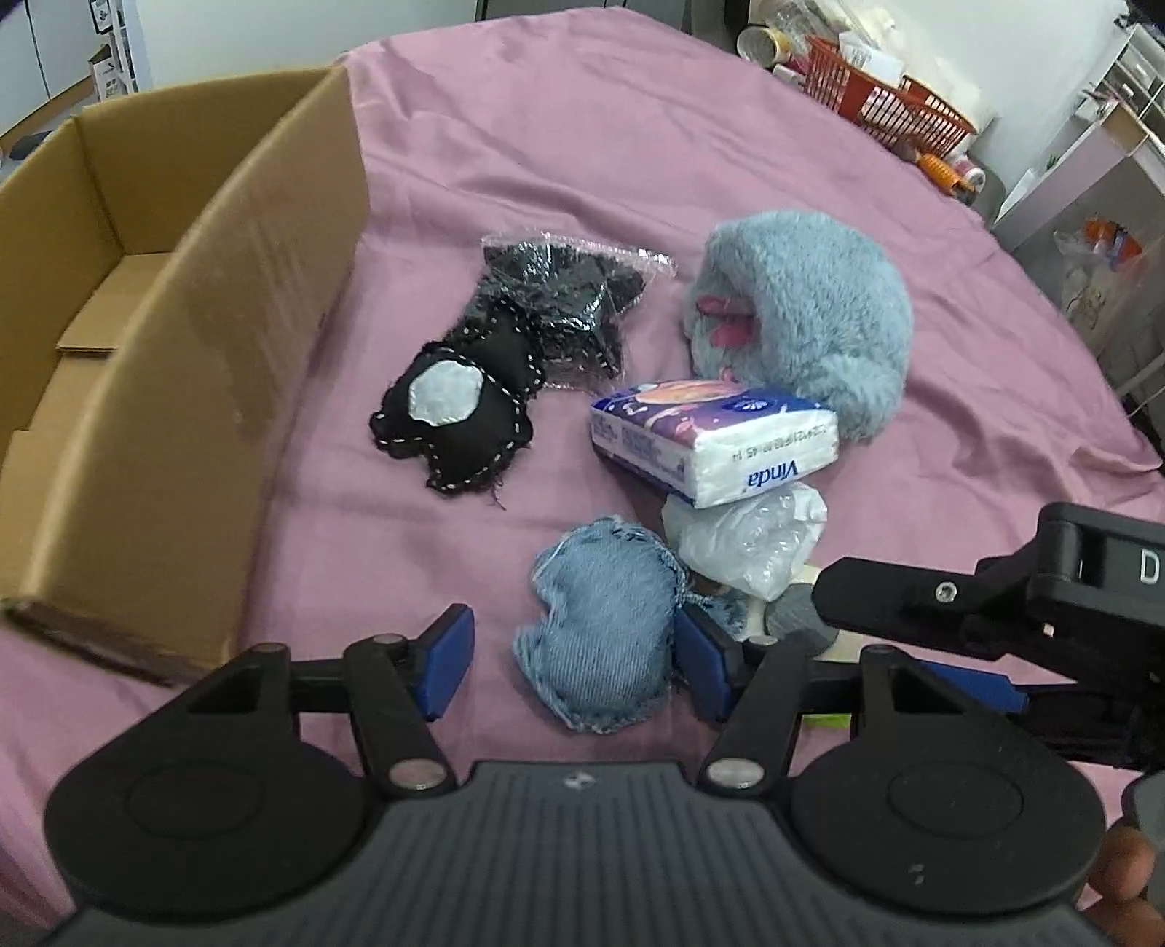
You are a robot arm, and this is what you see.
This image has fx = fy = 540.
range to the denim pouch = 14.1 centimetres
the crumpled white bag near (751, 540) to the furry blue-grey plush near (809, 314) straight line = 7.6 centimetres
the crumpled white bag width (real) = 2.6 centimetres
distance between the black stitched plush near (456, 419) and the Vinda tissue pack near (714, 445) = 8.2 centimetres
deeper of the pink sheet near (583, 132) and the crumpled white bag = the pink sheet
